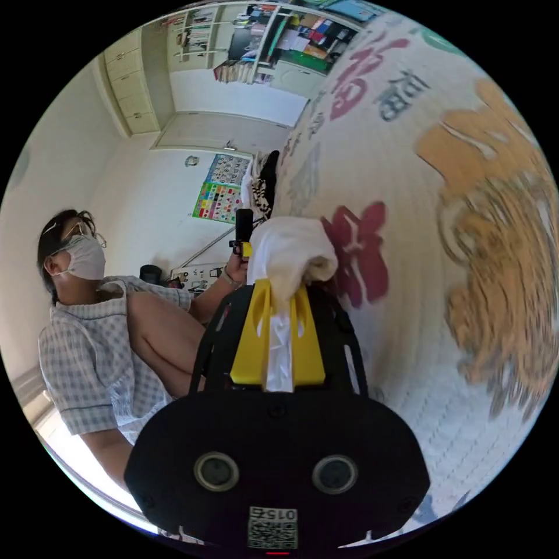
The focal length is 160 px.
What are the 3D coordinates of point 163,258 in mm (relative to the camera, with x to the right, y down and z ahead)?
(-1318, -282, 1627)

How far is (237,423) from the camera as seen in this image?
4.0 cm

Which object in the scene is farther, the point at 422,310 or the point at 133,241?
the point at 133,241

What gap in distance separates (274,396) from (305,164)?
351 millimetres

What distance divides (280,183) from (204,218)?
5.274ft

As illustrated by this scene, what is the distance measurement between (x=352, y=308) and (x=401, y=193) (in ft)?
0.307

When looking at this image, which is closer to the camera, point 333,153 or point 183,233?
point 333,153

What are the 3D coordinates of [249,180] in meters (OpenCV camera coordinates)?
(-0.120, -0.435, 0.616)

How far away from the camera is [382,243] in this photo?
10.0cm

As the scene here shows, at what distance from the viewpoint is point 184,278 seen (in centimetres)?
160.2

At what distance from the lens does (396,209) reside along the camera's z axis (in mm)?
88

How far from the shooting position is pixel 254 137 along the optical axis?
1842 mm

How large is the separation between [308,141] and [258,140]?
2421 mm

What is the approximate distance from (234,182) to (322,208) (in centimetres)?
207.8

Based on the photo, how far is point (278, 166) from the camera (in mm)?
581

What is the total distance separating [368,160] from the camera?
0.366 ft

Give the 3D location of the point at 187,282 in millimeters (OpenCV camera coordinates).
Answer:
(-960, -12, 1605)

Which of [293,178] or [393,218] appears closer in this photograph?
[393,218]

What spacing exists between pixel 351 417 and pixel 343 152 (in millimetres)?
233

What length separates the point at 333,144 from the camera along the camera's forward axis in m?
0.172

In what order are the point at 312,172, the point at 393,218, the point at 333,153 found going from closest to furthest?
the point at 393,218, the point at 333,153, the point at 312,172

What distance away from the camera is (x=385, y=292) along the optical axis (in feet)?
0.309

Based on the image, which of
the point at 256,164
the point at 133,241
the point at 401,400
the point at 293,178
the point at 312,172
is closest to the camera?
the point at 401,400
